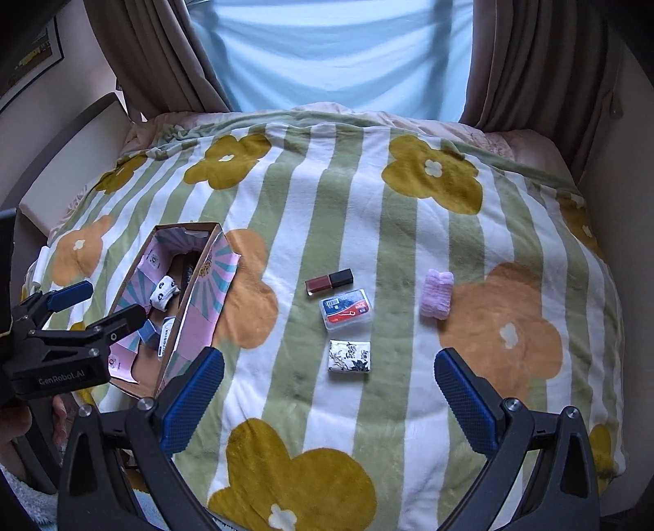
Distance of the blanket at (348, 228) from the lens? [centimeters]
About 48.4 cm.
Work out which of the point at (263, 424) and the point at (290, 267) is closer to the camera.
The point at (263, 424).
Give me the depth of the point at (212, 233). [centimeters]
About 39.3 cm.
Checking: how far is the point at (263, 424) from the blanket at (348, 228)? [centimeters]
About 38.0 cm.
